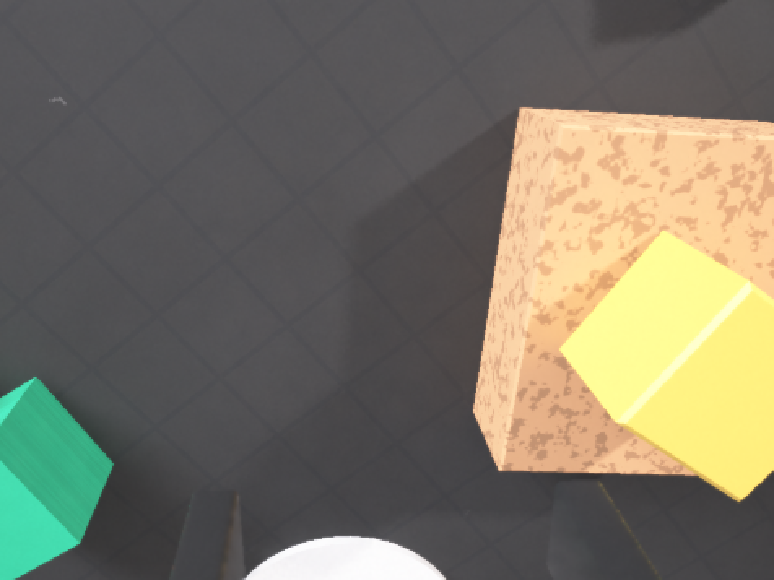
Robot, how far forward along the gripper's axis is the box located at 600,228 from your fingertips?
9.6cm
Give me the range from the camera to the block located at 0,491.
21.0cm
distance from fingertips to the cube located at 708,366?
9.3cm
With respect to the gripper, is the box located at 600,228 located on the left or on the right?
Right
Give the horizontal offset in the image from the fingertips to the block located at 0,491.
Left 10.6cm
Per the end effector's camera, does it need to go up or down to point at the box located at 600,228?
Up
Point 524,558 — how much sideways and how much up or down to line up?
Right 6.9cm / down 12.4cm
Sideways adjustment for point 519,59?
Right 4.8cm
